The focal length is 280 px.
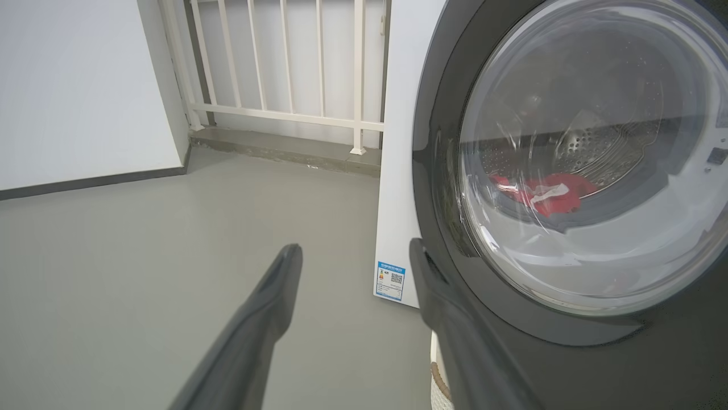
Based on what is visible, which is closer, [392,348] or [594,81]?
[594,81]

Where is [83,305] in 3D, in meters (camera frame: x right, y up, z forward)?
(-0.655, -0.245, 0.623)

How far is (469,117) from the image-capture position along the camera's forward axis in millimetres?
425

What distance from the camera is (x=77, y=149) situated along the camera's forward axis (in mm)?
1076

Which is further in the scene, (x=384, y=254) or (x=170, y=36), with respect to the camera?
(x=170, y=36)

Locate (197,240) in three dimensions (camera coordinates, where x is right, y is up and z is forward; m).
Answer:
(-0.510, -0.123, 0.856)

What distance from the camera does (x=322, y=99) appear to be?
1200 millimetres

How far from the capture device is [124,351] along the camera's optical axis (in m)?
0.531

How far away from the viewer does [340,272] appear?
0.753 meters

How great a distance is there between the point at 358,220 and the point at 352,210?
0.066 m

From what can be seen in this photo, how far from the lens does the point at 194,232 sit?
0.894 meters

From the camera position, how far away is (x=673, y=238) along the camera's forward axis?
399mm

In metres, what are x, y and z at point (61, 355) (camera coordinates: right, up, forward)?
(-0.596, -0.305, 0.511)

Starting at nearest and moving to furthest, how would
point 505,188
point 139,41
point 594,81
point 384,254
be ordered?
point 594,81, point 505,188, point 384,254, point 139,41

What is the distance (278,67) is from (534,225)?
3.788ft

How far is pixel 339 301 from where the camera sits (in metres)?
0.669

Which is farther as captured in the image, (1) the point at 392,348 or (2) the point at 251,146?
(2) the point at 251,146

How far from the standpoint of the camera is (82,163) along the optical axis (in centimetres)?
110.5

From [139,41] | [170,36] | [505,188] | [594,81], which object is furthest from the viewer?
[170,36]

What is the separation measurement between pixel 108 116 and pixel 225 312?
1.000 m

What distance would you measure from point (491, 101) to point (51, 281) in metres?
1.095

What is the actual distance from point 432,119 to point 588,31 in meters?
0.223

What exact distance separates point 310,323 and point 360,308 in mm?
116
